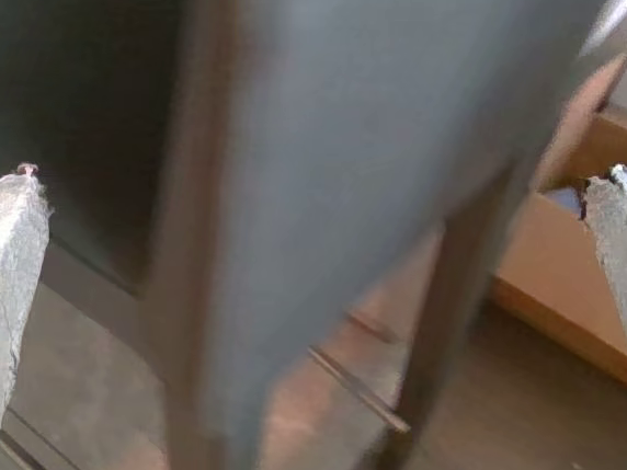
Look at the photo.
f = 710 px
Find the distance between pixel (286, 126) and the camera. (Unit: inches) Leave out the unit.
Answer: 8.2
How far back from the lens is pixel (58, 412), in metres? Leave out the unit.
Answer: 0.881
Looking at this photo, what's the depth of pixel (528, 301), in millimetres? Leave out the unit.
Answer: 952
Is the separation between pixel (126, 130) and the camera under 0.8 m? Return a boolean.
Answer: true
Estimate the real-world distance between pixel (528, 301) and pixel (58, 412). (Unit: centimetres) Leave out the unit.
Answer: 62.0
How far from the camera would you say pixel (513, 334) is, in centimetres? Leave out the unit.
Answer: 112.2
